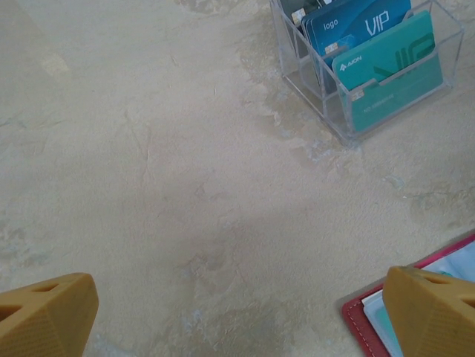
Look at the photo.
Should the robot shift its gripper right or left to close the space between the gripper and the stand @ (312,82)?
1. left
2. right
2. right
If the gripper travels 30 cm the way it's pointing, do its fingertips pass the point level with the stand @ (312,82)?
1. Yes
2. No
1. Yes
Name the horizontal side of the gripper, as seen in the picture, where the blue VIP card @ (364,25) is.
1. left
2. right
2. right
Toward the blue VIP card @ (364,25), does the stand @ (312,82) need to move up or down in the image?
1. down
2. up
2. up
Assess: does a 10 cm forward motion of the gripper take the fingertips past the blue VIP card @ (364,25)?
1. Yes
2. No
2. No
